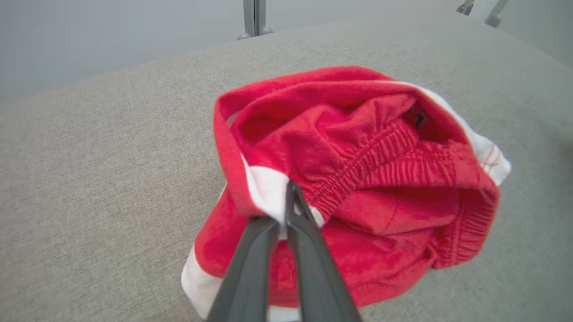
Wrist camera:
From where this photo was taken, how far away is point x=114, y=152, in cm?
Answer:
18.5
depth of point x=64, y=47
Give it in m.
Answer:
0.422
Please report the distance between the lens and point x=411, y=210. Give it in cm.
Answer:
12.4
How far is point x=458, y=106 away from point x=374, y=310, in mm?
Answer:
240
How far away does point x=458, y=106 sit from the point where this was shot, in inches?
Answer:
9.7
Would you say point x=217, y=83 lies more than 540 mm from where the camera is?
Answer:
nope
